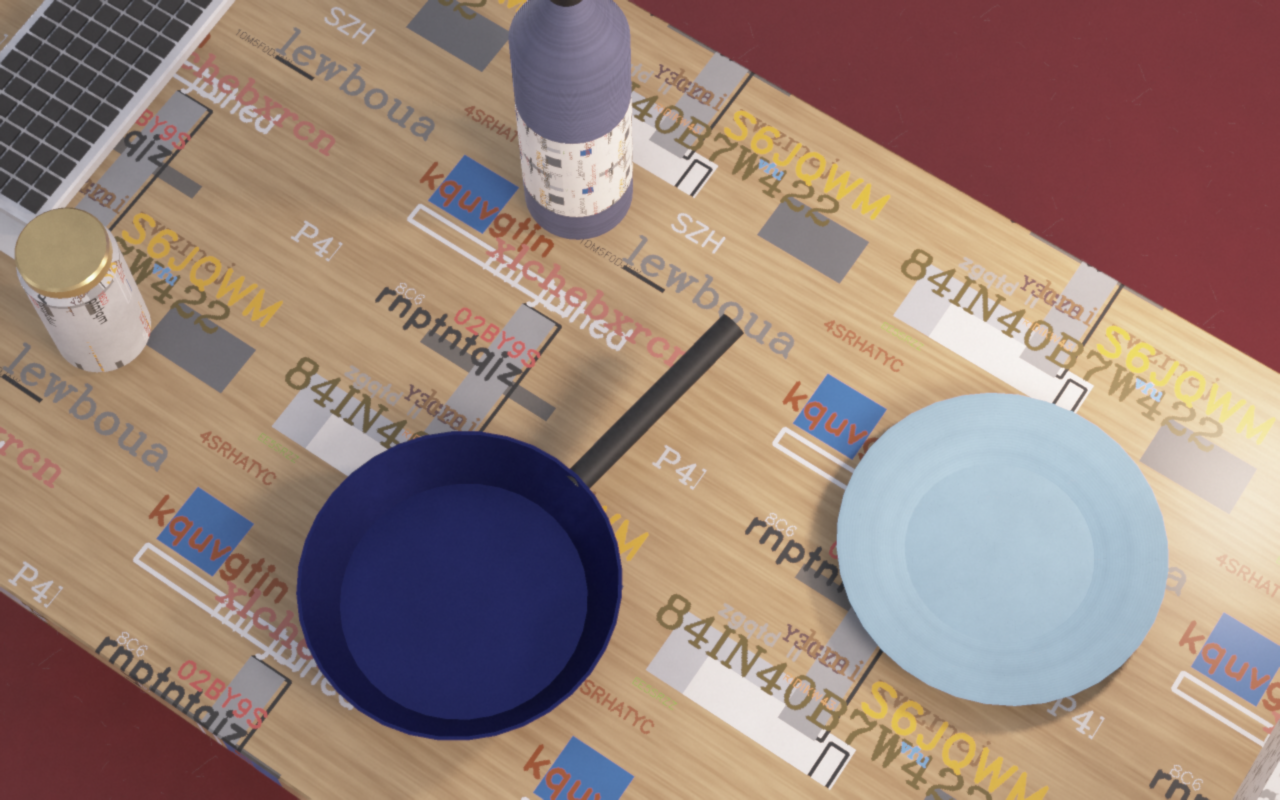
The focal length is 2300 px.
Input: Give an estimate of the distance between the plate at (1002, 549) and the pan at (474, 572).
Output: about 1.3 feet
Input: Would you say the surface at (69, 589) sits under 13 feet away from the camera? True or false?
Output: true
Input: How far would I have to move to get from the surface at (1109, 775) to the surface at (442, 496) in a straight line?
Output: about 1.8 feet
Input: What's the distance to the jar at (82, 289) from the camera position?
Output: about 5.5 feet
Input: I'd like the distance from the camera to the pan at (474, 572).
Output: about 5.7 feet
